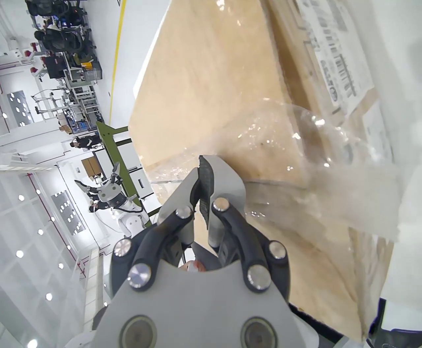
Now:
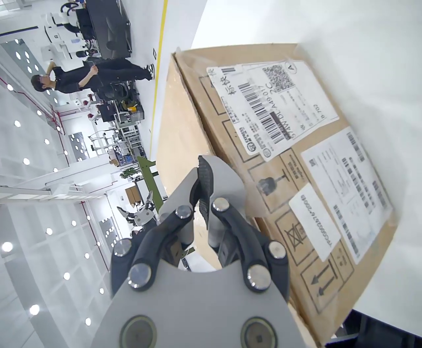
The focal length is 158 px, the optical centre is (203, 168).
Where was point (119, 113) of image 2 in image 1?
[70, 69]
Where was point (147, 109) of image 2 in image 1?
[105, 67]
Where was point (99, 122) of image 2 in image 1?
[45, 79]
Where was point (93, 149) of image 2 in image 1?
[38, 111]
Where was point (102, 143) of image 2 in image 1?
[49, 105]
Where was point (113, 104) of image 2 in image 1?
[63, 58]
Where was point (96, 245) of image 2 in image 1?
[50, 221]
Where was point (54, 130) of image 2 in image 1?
out of view
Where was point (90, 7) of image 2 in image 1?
out of view
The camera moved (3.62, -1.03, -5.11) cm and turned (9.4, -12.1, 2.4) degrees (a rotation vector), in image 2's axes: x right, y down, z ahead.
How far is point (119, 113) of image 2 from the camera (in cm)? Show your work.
In image 1: (70, 69)
Lens distortion: too large to triangulate
Estimated depth: about 426.2 cm
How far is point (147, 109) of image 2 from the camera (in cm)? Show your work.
In image 1: (105, 67)
Lens distortion: too large to triangulate
Estimated depth: about 386.3 cm
